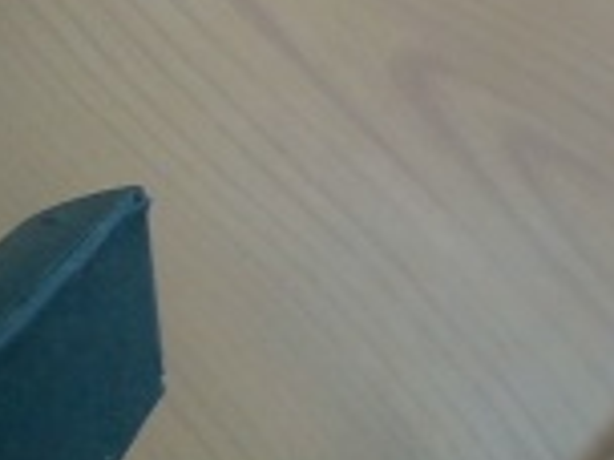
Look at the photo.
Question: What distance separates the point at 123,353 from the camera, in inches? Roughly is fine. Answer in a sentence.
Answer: From where the picture was taken, the point at 123,353 is about 4 in away.

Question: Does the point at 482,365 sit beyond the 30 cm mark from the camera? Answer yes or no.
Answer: No

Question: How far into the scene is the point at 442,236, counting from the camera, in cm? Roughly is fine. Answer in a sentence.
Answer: From where the picture was taken, the point at 442,236 is about 21 cm away.

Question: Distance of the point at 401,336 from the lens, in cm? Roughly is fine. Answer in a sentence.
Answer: The estimated depth of the point at 401,336 from the camera is 20 cm.

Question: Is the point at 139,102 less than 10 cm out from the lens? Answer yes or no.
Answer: No

